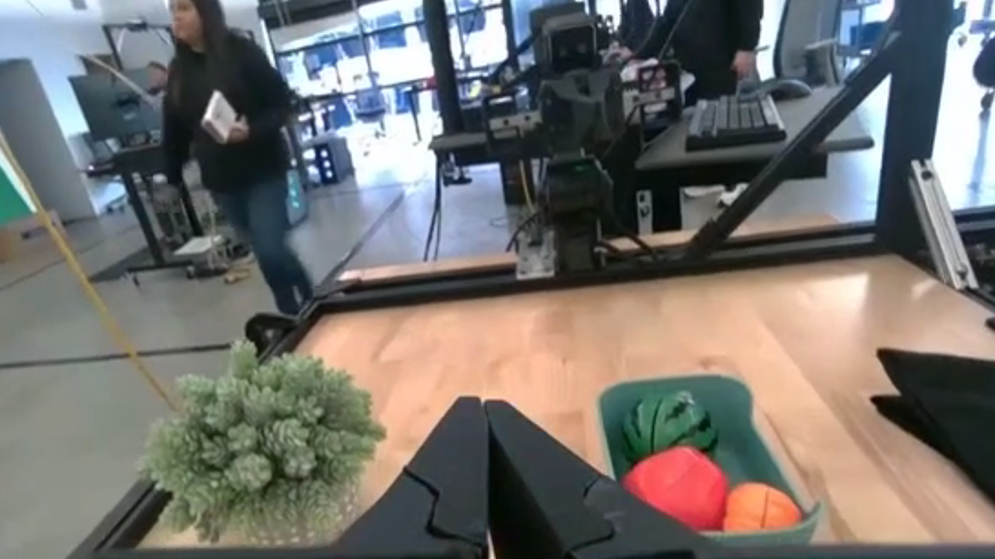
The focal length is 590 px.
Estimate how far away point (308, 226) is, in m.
4.326
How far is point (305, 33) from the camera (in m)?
4.549
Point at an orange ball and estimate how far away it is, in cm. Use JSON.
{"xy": [760, 507], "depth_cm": 31.2}
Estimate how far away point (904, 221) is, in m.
0.646
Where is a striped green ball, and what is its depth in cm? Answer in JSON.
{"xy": [671, 423], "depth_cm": 37.4}
